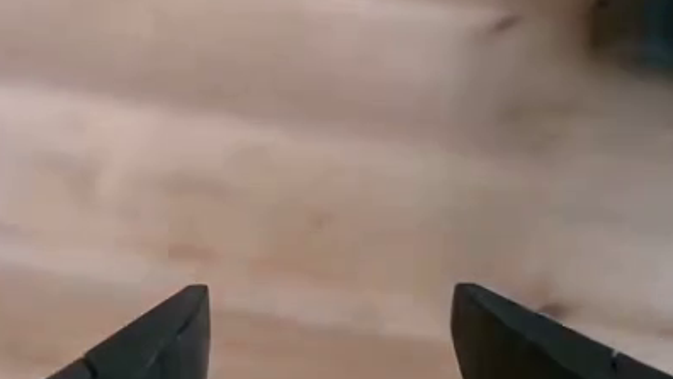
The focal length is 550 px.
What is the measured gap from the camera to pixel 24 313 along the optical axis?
170mm

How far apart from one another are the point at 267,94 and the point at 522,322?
0.357 feet

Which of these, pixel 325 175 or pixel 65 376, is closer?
pixel 65 376

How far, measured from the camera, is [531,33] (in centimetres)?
17.4

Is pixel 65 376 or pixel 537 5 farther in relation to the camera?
pixel 537 5

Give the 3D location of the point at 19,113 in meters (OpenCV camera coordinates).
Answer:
(-0.100, -0.024, 0.166)

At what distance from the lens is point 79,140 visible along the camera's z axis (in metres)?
0.167

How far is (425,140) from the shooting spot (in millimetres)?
174

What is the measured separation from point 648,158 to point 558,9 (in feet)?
0.177

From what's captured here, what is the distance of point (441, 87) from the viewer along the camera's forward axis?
173 millimetres

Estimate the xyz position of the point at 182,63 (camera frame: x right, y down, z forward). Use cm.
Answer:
(-4.8, -3.9, 16.8)

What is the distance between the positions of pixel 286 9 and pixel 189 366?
118 millimetres

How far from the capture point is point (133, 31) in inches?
6.54

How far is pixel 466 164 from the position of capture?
176mm

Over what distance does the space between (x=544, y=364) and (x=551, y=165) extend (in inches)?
4.42

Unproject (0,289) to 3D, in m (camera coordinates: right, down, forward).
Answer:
(-0.111, 0.033, 0.169)

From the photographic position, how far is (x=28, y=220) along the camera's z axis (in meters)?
0.168

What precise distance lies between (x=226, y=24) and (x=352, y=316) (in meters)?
0.100

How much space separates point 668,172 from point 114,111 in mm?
174

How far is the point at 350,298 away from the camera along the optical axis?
177mm
